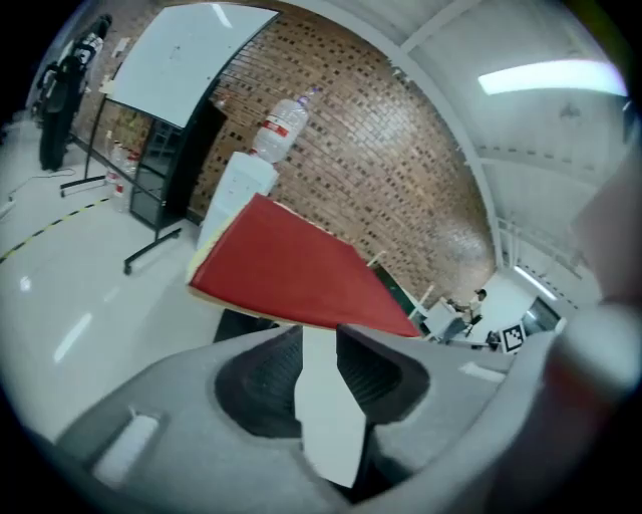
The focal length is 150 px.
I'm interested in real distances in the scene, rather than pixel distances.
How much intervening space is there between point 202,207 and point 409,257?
2.53 meters

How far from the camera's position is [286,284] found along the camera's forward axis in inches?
10.49

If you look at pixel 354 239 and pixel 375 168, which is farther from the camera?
pixel 354 239

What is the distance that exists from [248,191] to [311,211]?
0.65 meters

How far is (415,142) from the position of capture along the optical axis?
3.949ft

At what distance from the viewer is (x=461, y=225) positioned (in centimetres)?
181.2

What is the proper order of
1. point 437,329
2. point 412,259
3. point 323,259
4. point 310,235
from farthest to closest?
1. point 437,329
2. point 412,259
3. point 310,235
4. point 323,259

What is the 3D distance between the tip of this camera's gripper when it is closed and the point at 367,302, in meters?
0.33

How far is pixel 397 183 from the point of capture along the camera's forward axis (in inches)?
55.20

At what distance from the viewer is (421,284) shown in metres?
2.25

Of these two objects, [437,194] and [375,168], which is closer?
[375,168]

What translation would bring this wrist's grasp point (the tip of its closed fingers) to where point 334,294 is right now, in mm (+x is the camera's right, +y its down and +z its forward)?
(23, 39, 227)

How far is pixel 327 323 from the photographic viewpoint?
249 mm

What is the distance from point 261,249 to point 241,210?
0.17 meters

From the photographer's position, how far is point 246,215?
38.3 cm

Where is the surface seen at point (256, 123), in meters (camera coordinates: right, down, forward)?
(-0.542, -1.093, 0.989)

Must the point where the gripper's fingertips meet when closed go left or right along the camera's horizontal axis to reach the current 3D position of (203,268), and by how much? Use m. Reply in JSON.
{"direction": "left", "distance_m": 0.169}

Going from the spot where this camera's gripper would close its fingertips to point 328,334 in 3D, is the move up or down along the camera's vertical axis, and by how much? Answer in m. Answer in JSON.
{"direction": "down", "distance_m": 0.676}

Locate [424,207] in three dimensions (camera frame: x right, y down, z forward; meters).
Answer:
(1.248, -0.560, 1.578)

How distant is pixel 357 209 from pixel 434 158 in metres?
1.11

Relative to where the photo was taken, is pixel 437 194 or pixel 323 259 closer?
pixel 323 259

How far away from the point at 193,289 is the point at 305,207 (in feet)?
4.41

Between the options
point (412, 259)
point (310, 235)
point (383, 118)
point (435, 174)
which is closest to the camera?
point (310, 235)

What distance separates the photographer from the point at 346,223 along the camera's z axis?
5.064 feet

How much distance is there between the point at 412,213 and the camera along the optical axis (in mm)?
1594

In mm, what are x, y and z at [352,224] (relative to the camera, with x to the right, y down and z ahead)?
(333, -310, 1561)

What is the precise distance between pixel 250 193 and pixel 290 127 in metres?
0.51
